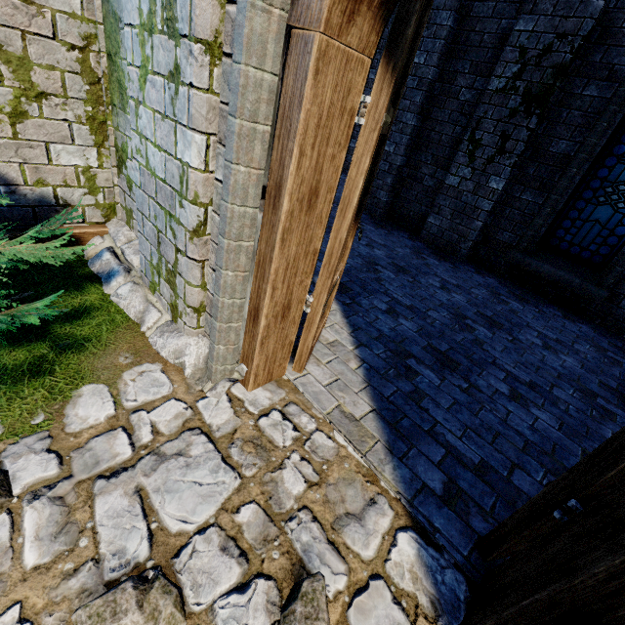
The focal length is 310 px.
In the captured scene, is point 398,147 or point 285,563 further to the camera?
point 398,147

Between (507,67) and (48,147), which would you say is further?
(507,67)

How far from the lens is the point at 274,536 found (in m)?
1.59

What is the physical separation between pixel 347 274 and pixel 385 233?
2517 mm

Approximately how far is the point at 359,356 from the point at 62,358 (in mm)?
2295

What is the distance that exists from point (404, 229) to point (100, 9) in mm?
5849

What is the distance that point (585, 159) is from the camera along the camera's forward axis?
4.60m

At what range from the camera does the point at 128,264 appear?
120 inches

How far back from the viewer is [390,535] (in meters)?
1.73

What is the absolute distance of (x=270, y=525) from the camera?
5.32 ft

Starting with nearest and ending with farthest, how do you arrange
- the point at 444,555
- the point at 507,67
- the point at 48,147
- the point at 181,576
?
the point at 181,576 < the point at 444,555 < the point at 48,147 < the point at 507,67

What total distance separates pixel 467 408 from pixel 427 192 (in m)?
5.13

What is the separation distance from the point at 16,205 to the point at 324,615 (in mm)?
3906

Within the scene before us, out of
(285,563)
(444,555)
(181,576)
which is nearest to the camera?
(181,576)

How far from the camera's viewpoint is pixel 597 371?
3779 millimetres

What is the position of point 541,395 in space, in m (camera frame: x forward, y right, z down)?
(3.10, 2.27, 0.83)

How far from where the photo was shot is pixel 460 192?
18.9 feet

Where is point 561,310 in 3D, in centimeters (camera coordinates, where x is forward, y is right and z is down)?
(521, 414, -4)

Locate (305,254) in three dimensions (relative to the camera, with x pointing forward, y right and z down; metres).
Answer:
(1.86, -0.04, -0.35)

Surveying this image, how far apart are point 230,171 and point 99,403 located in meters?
1.64

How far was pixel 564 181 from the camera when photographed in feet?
15.5

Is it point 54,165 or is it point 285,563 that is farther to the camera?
point 54,165

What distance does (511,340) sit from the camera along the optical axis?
390 cm
